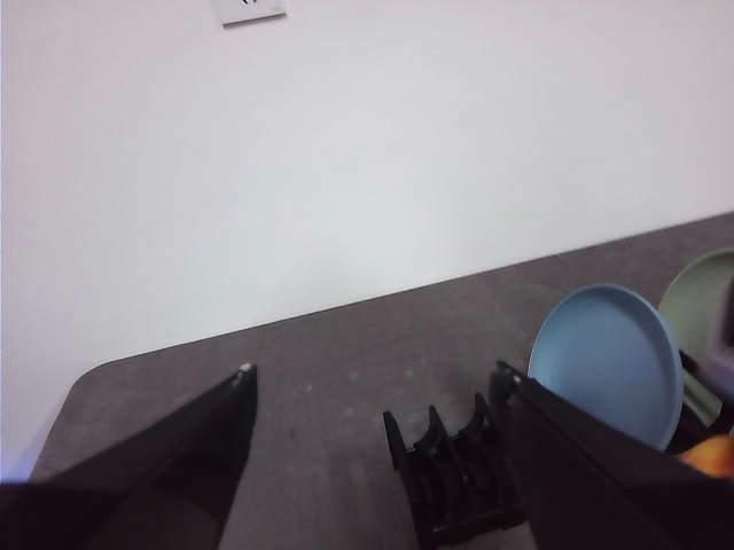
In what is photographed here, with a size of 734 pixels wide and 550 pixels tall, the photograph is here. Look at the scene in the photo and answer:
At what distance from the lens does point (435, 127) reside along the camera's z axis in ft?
2.73

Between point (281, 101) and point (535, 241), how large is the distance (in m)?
0.51

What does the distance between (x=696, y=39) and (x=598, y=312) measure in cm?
58.9

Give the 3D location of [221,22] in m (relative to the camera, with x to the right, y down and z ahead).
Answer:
(-0.211, -0.348, 0.717)

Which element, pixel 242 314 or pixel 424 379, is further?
pixel 242 314

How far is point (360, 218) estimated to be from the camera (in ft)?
2.86

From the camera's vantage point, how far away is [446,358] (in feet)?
2.48

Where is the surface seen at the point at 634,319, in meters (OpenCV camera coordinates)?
(0.256, 0.043, 0.518)

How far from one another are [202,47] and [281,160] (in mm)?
187

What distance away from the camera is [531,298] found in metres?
0.85

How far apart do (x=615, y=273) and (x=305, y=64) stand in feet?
1.96

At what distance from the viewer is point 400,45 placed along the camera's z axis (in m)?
0.77

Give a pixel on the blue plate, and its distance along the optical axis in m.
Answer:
(608, 360), 0.543 m

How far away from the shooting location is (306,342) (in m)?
0.84

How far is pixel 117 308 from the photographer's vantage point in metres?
0.85

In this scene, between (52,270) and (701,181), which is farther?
(701,181)

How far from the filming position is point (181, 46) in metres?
0.72
